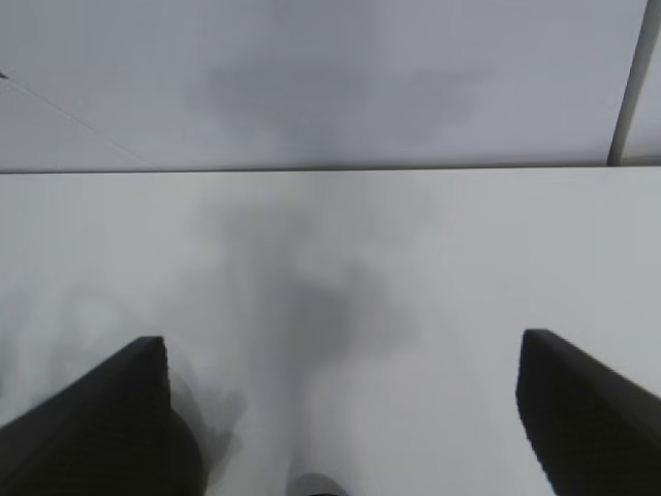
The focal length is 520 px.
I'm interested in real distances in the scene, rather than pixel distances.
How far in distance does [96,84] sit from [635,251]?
402 mm

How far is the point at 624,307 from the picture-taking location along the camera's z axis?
0.344 m

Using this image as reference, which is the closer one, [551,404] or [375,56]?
[551,404]

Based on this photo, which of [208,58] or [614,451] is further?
[208,58]

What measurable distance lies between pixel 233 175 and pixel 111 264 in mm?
143

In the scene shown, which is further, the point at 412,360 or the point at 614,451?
the point at 412,360

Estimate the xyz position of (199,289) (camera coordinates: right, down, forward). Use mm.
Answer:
(-114, 52, 451)

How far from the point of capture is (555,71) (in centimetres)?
33.5

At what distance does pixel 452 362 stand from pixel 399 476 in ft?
0.279

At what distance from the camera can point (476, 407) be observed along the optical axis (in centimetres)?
11.0

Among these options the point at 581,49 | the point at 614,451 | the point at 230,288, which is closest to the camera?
the point at 614,451

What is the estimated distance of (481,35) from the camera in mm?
313

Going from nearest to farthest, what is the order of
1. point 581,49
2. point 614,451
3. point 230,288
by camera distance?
point 614,451 < point 581,49 < point 230,288

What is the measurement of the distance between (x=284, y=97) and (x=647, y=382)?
30.7cm

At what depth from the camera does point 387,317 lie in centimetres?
39.2

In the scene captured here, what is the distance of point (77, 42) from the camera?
1.150 feet

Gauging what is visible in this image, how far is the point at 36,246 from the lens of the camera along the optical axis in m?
0.523

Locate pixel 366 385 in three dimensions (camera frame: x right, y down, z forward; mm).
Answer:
(26, 114, 380)

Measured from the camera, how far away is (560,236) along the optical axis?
372 millimetres

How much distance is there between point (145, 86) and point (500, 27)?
0.822 ft

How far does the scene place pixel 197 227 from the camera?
0.475 metres

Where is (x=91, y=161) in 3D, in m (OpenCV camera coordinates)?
(-0.230, -0.066, 0.500)

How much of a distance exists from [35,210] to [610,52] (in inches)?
20.97
